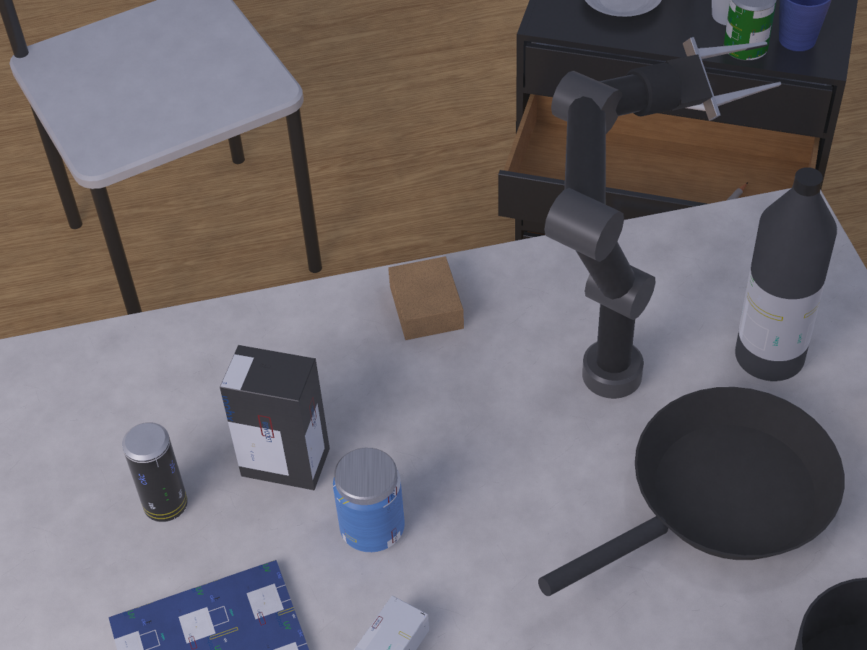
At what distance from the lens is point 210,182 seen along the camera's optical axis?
315.7cm

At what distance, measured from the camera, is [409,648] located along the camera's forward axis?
1574mm

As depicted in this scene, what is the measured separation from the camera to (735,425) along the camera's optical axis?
1774 millimetres

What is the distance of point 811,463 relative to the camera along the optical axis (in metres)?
1.725

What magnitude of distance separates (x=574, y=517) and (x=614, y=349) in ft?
0.694

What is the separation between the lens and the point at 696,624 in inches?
63.22

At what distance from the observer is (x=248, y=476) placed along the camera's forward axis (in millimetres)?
1752

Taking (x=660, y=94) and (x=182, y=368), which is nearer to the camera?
(x=660, y=94)

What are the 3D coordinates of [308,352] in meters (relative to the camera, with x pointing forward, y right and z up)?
(1.880, -0.161, -0.035)

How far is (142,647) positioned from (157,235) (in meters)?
1.577

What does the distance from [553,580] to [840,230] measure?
724 millimetres

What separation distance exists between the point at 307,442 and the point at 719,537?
0.486 metres

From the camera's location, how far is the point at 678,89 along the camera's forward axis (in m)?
1.716

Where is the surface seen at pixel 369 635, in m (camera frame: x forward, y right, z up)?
(1.569, -0.069, -0.336)

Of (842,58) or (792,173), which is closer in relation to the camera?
(842,58)

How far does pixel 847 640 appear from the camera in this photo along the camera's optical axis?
1581mm

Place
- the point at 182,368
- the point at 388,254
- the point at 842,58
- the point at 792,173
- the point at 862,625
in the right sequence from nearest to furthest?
the point at 862,625 → the point at 182,368 → the point at 842,58 → the point at 792,173 → the point at 388,254
